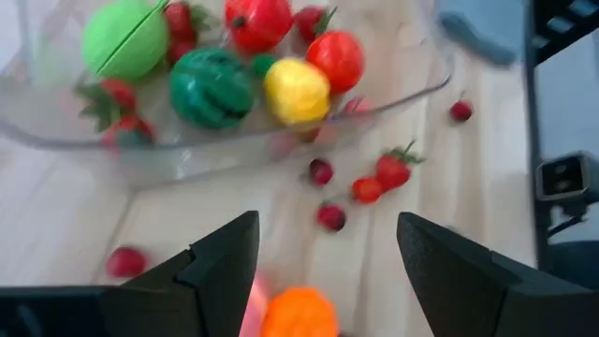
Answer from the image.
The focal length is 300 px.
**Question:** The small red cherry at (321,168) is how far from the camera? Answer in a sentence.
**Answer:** That's 10.0 inches.

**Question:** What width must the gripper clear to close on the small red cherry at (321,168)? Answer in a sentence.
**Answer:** I'd estimate 0.8 inches.

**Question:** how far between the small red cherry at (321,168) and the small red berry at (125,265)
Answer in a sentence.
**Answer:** I'd say 6.1 inches.

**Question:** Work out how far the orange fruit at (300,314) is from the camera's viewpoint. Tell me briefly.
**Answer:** Roughly 7.5 inches from the viewpoint.

